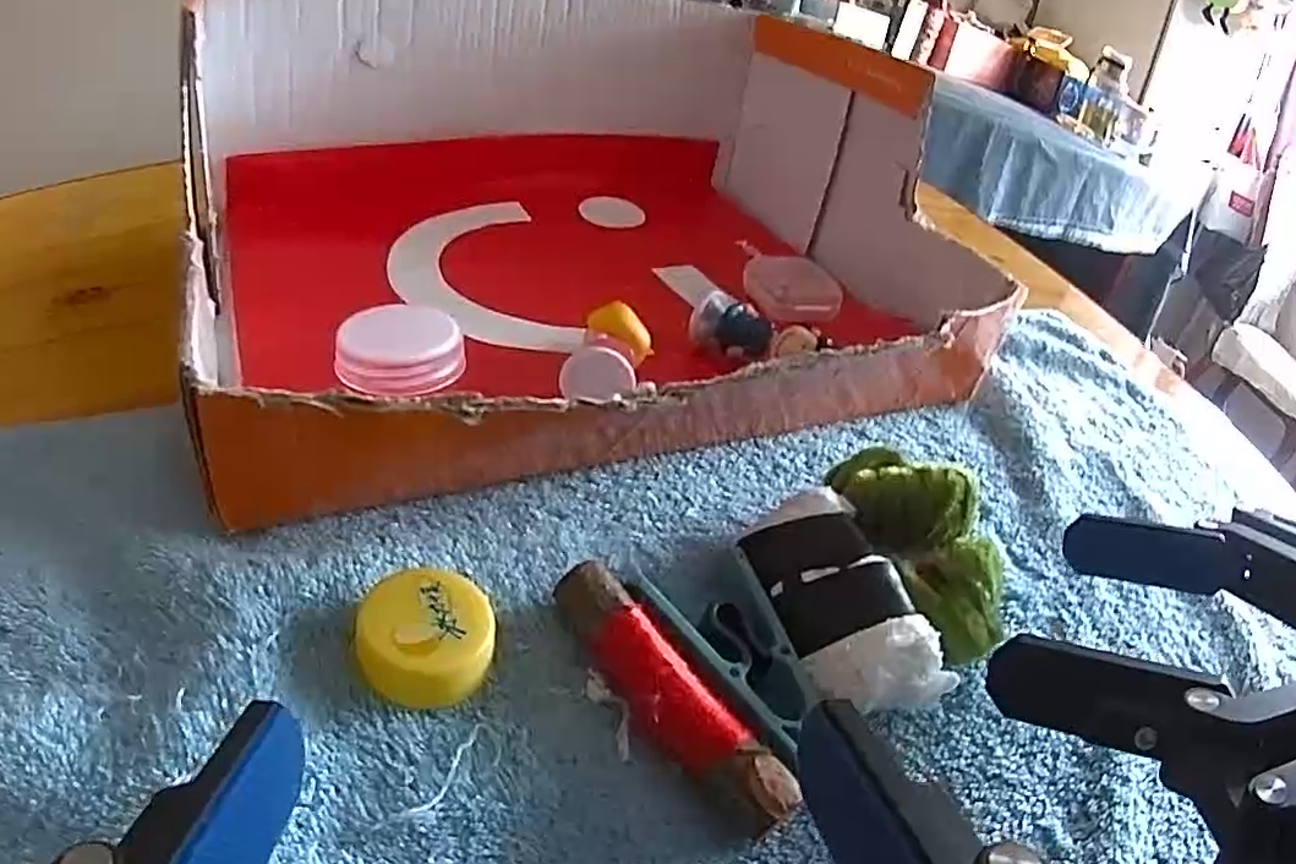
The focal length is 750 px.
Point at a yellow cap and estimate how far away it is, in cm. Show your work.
Position in the image: (426, 638)
Opposite edges: (350, 639), (496, 639)
Apparent size = 496 - 350 = 146 px
Real size ≈ 3.0 cm
Distance from the camera = focal length × real size / apparent size = 750 × 3.0 / 146 = 15.4 cm
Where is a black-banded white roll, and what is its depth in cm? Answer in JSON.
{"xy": [836, 603], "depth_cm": 16.1}
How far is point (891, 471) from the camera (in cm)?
18.8
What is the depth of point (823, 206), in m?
0.32
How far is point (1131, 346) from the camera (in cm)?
37.9
